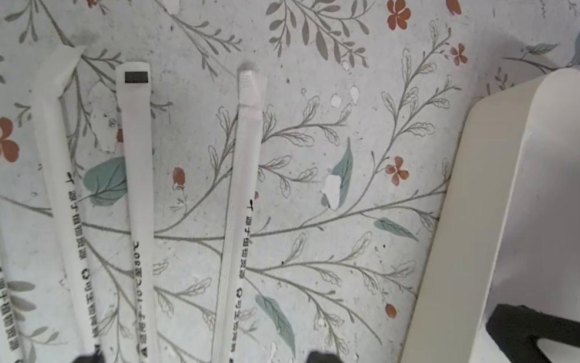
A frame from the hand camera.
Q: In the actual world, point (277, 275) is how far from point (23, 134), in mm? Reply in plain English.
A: A string stretched from point (277, 275) to point (23, 134) would measure 125 mm.
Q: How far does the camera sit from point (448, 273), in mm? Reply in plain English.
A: Seen from the camera, point (448, 273) lies at a depth of 218 mm.
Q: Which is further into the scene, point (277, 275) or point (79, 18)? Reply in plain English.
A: Of point (277, 275) and point (79, 18), the more remote from the camera is point (277, 275).
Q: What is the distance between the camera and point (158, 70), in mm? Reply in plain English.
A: In this image, the depth of point (158, 70) is roughly 163 mm.
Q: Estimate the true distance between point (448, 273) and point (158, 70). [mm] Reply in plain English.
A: Straight-line distance, point (448, 273) to point (158, 70): 170 mm.
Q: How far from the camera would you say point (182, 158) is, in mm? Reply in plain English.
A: Looking through the camera, point (182, 158) is about 170 mm away.
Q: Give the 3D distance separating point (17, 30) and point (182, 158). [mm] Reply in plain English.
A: The segment joining point (17, 30) and point (182, 158) has a length of 81 mm.
